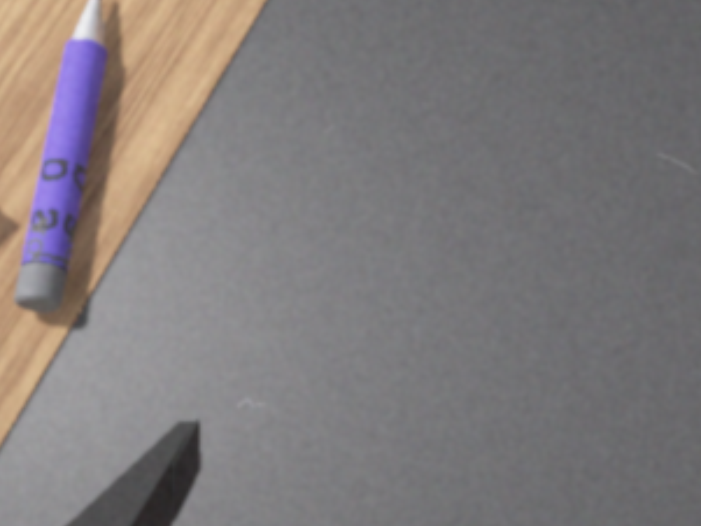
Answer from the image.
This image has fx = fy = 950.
| the marker located at (64, 166) observed depth | 0.308 m |
| estimated depth of the spot at (688, 59) | 0.311 m |
| camera range to the spot at (38, 306) | 0.296 m |
| depth order the spot at (415, 43) vs the spot at (217, 417) - farther | The spot at (415, 43) |
